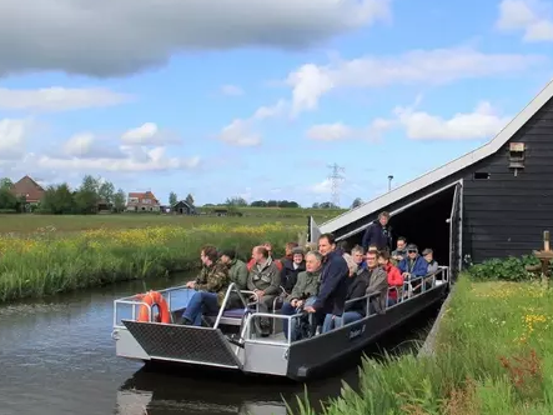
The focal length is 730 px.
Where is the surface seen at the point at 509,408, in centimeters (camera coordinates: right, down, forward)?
(179, 154, 542)

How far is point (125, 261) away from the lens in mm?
25031

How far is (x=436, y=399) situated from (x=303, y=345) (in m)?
3.91

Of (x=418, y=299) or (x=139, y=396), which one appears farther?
(x=418, y=299)

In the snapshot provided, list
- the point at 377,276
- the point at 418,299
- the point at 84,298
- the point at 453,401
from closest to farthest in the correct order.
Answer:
the point at 453,401
the point at 377,276
the point at 418,299
the point at 84,298

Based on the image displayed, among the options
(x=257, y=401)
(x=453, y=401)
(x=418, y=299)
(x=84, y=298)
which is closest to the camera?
(x=453, y=401)

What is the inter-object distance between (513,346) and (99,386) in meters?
5.83

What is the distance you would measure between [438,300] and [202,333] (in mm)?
9714

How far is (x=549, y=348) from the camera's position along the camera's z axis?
7.62m

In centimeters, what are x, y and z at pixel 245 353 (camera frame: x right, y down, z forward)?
(-42, 199, 992)

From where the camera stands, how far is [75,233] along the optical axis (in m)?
36.7

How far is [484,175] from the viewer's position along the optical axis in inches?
657

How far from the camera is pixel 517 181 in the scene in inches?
650

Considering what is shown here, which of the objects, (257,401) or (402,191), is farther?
(402,191)

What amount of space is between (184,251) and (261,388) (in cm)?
2015

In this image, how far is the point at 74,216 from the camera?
78.9m

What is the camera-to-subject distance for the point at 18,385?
1031cm

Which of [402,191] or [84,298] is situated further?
[84,298]

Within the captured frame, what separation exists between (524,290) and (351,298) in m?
3.14

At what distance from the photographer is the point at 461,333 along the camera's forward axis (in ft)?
29.6

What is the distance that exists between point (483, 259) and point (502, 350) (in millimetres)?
9909

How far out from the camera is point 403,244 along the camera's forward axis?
17.0 meters

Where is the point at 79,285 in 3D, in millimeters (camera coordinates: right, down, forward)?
(-5756, 2298, 21609)
